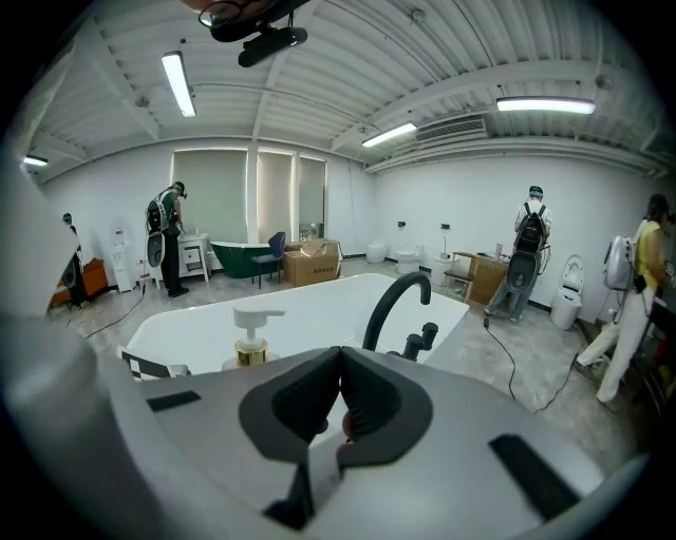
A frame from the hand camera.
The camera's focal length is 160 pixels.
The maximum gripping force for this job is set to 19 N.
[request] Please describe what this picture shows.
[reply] The picture shows a wide-angle view past a gripper of a white-walled room containing bathroom fixtures, where several people wearing backpacks are standing.
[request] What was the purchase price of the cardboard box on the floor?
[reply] The purchase price of the box cannot be determined from the photo.
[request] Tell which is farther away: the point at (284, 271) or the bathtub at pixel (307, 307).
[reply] the point at (284, 271)
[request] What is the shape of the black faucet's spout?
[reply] The spout is curved in an arch, like a hook.
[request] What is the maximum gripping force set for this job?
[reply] The maximum gripping force is set to 19 N.
